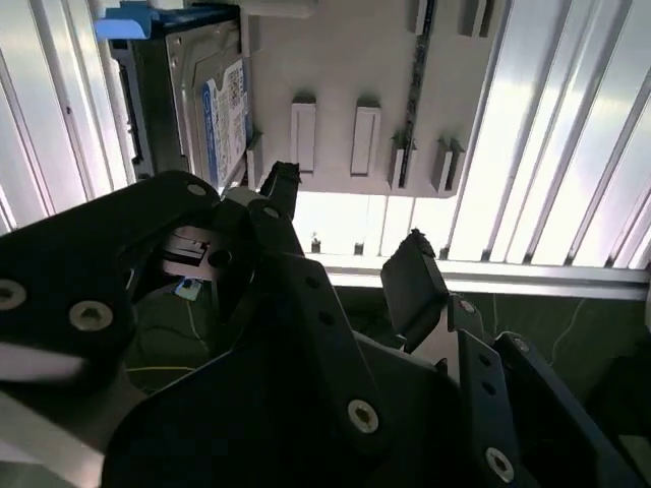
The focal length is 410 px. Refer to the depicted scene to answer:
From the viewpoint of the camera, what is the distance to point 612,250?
1.214 ft

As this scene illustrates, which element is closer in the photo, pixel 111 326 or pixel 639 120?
pixel 111 326

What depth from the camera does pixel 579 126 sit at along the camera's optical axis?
310 mm

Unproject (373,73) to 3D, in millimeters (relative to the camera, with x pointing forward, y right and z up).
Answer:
(285, 36, 119)

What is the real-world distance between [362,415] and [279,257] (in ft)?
0.132

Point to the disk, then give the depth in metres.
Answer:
(203, 92), 0.185 metres

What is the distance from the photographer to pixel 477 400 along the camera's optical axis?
3.10 inches

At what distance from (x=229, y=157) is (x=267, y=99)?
7.8 centimetres

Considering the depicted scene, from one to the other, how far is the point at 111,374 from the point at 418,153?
289 millimetres

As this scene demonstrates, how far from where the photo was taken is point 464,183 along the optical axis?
33.8cm

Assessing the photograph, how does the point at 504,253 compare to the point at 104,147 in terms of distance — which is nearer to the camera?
the point at 104,147

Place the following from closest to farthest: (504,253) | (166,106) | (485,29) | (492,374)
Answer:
(492,374) → (166,106) → (485,29) → (504,253)

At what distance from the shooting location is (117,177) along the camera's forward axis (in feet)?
1.118

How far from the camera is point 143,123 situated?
0.525 feet

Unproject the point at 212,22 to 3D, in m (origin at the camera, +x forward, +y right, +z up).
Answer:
(0.192, -0.054, 0.105)

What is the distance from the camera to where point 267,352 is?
0.254ft

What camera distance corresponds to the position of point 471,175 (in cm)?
33.4

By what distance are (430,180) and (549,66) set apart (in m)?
0.115
